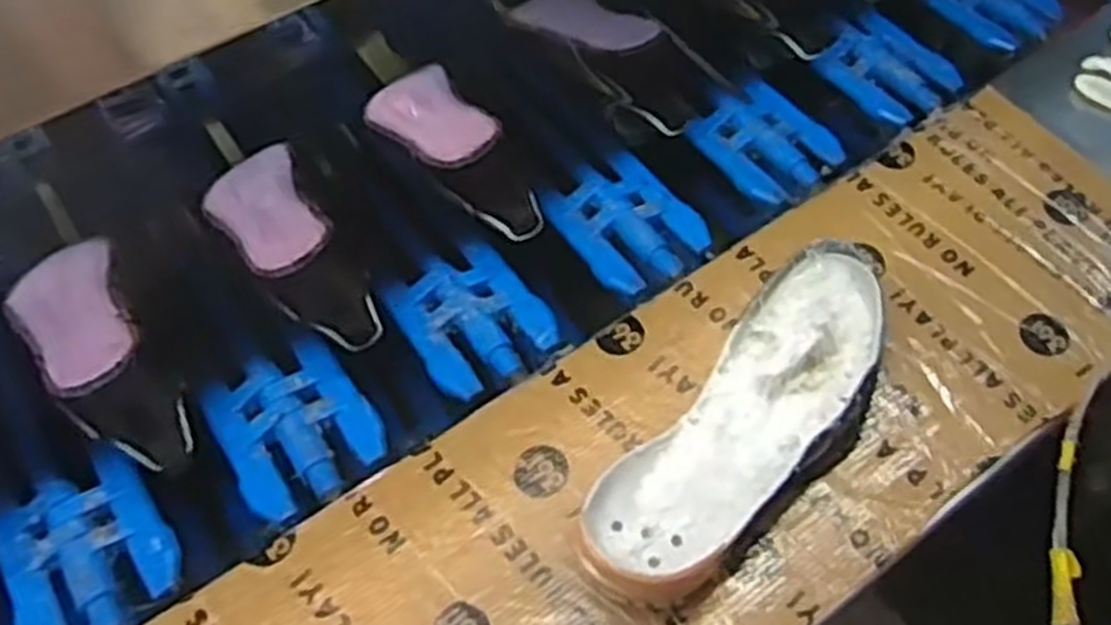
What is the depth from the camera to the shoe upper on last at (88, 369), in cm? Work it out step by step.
Edge pixels: (58, 249), (170, 472)
Actual span across the line of sight ≈ 16.5 cm
Span in the image = √((170 − 58)² + (472 − 249)²) = 250 px
Focal length ≈ 1000 px
Distance = focal length × actual span ÷ span in the image = 1000 × 16.5 ÷ 250 = 66.0 cm
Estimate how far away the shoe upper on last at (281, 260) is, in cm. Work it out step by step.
Edge pixels: (241, 161), (361, 351)
Actual span across the line of sight ≈ 15.8 cm
Span in the image = √((361 − 241)² + (351 − 161)²) = 225 px
Distance = focal length × actual span ÷ span in the image = 1000 × 15.8 ÷ 225 = 70.2 cm
